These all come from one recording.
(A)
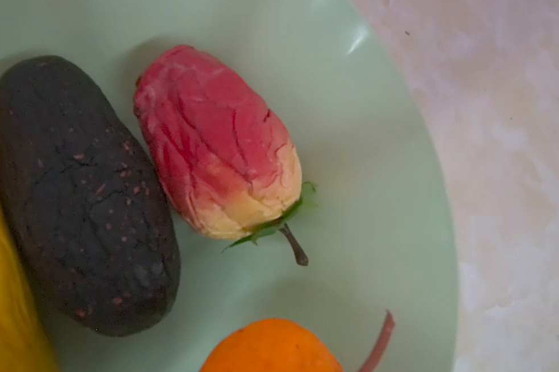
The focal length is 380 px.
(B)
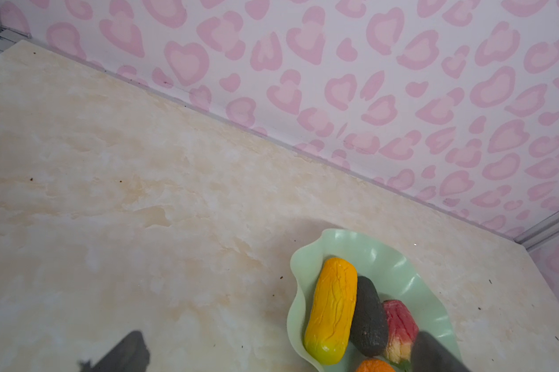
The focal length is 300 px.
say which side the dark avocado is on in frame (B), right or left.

Right

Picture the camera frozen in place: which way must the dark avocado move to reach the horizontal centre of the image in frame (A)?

Right

